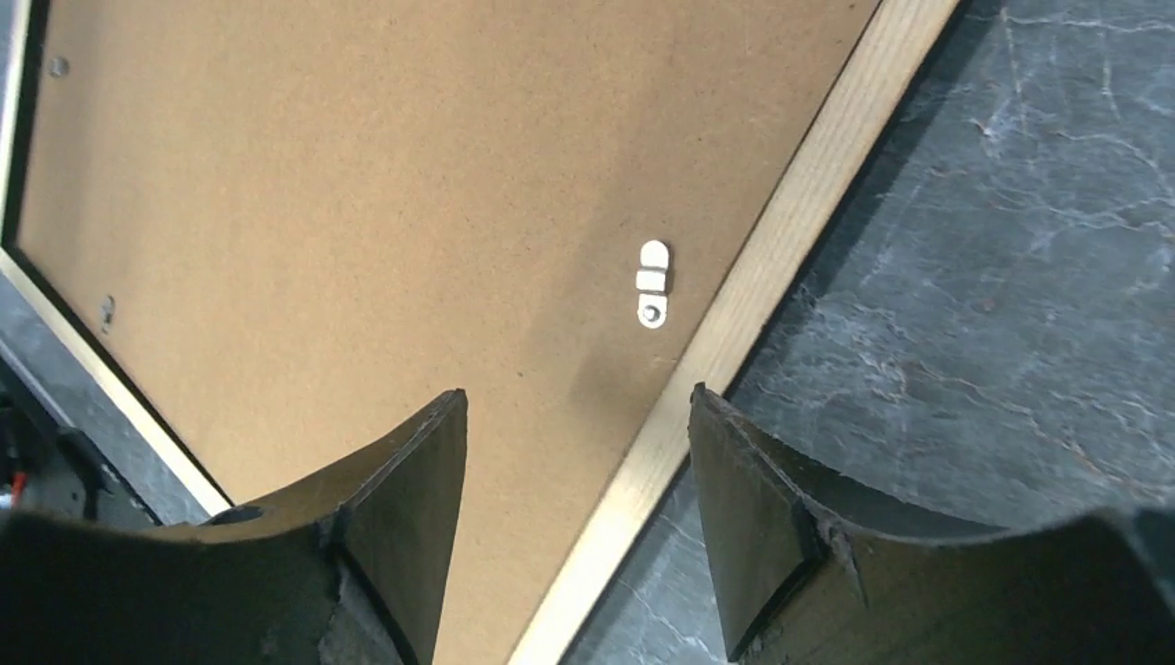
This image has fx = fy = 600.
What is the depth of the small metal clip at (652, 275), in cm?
17.9
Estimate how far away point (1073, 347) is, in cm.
13.9
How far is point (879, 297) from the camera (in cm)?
15.8
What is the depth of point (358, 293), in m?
0.225
